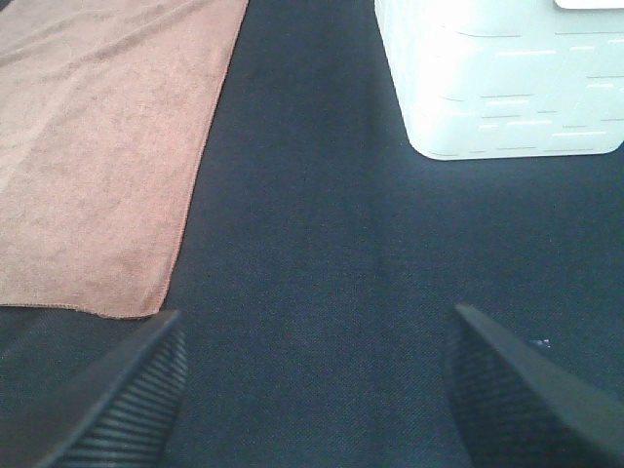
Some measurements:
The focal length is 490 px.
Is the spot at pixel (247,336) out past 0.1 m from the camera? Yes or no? yes
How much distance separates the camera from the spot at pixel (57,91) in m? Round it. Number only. 0.54
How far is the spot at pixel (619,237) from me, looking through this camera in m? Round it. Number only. 0.42
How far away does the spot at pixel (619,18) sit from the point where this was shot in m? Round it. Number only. 0.35
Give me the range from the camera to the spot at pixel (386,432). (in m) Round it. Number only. 0.32
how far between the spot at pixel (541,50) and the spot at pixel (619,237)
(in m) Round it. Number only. 0.17
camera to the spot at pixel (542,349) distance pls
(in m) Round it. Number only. 0.35
